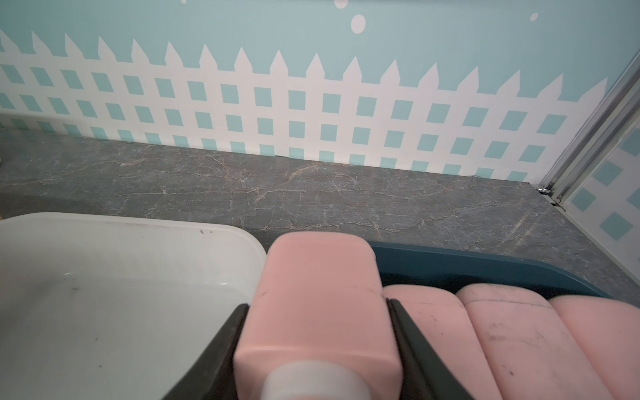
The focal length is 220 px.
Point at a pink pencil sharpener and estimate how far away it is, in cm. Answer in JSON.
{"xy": [319, 277], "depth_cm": 8.8}
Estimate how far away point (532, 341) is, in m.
0.119
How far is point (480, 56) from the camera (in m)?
0.329
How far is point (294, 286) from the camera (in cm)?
8.4
